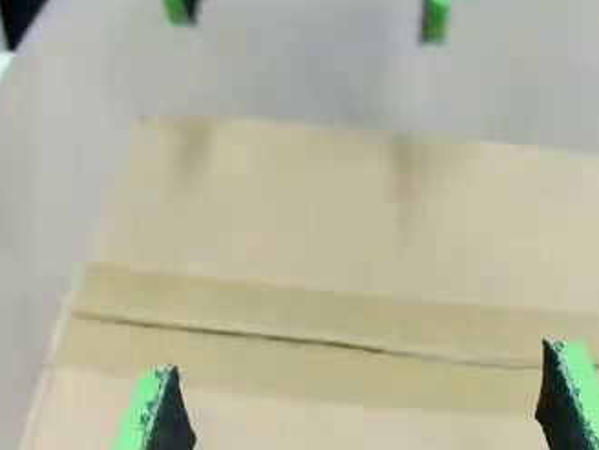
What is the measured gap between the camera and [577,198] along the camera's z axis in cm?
28.9

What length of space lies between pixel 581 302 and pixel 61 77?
16.67 inches

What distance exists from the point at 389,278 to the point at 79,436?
12.7 centimetres

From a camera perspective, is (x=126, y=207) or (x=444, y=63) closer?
(x=126, y=207)

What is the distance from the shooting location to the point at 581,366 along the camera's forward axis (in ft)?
0.394

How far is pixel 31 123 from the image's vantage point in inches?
18.31

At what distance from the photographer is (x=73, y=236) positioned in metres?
0.396

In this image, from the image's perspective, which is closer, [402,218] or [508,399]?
[508,399]

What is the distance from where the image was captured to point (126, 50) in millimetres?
530

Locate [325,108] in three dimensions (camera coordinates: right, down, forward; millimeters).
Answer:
(19, -86, 488)

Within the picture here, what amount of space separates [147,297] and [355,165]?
11.0 centimetres

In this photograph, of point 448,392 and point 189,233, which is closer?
point 448,392

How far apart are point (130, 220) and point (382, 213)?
0.341ft

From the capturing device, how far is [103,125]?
46.6cm

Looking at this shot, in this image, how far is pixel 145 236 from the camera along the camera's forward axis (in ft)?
0.858

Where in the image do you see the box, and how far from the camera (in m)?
(444, 295), 0.248 m

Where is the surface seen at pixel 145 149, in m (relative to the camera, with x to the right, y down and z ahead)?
(-0.071, -0.034, 0.297)

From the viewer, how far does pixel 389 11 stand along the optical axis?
59.1 centimetres
